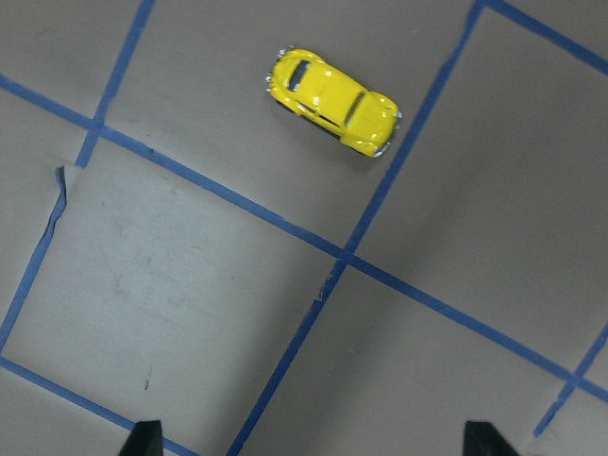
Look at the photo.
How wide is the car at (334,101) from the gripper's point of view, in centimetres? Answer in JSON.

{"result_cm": 4.2}

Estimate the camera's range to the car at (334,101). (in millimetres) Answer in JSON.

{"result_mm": 377}

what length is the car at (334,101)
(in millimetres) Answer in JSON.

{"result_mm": 109}

